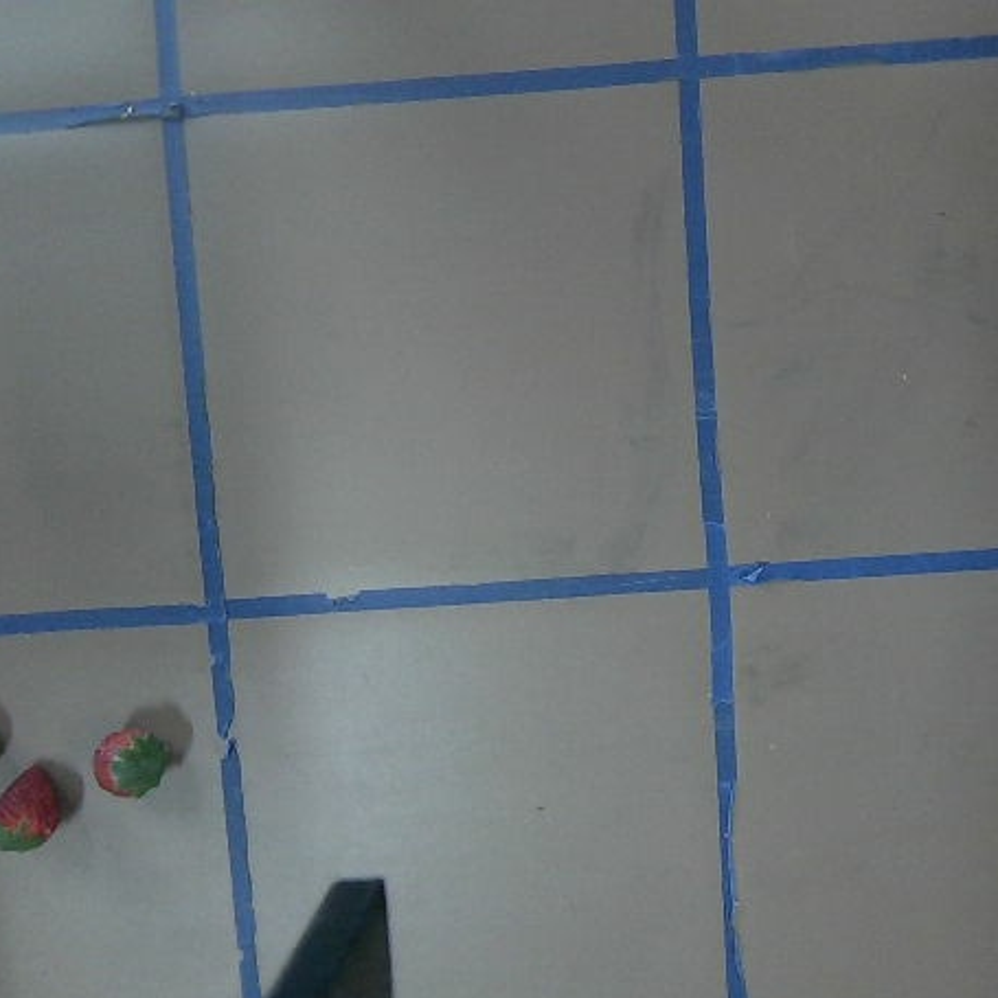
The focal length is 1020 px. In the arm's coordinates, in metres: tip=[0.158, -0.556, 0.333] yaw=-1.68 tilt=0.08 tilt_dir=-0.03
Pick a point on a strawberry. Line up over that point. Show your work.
Strawberry: at (25, 817)
Where the gripper would land: (652, 635)
Offset right in the picture ~ -0.296 m
Offset up in the picture ~ -0.078 m
Picture right, in the arm's axes = (cos(yaw), sin(yaw)) = (cos(-1.68), sin(-1.68)) = (-0.109, -0.994)
Picture up, in the arm's axes = (-sin(yaw), cos(yaw)) = (0.994, -0.109)
Move = offset right * picture right + offset up * picture up = -0.296 * (-0.109, -0.994) + (-0.078) * (0.994, -0.109) = (-0.045, 0.303) m
New position = tip + move = (0.158, -0.556) + (-0.045, 0.303) = (0.113, -0.253) m
Length of the move = sqrt((-0.045)**2 + 0.303**2) = 0.306 m
Lined up already (within 0.02 m)? 0.306 >= 0.02, so no
